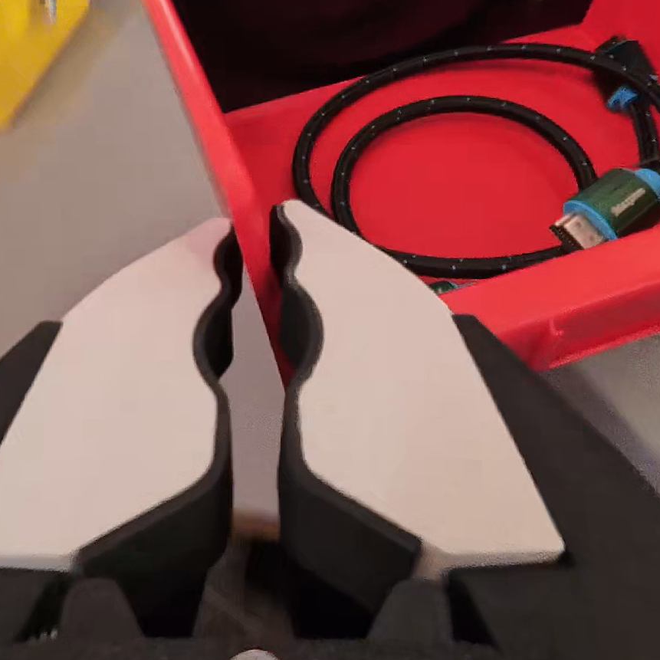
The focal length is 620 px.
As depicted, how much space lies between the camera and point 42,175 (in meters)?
0.515

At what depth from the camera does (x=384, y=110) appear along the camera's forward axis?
254 mm

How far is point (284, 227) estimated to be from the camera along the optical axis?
0.379ft

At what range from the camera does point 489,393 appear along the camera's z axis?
0.086m

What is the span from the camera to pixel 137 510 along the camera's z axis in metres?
0.067

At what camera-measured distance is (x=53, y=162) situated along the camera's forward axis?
52.2cm

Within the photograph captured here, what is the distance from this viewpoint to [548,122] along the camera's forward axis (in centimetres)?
23.3

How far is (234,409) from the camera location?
34.1 centimetres

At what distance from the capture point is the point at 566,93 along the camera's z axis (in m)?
0.261

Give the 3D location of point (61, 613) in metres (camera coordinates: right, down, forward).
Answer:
(-0.026, 0.027, 0.060)

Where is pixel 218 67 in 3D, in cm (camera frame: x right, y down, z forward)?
(-4.5, -10.4, 22.8)
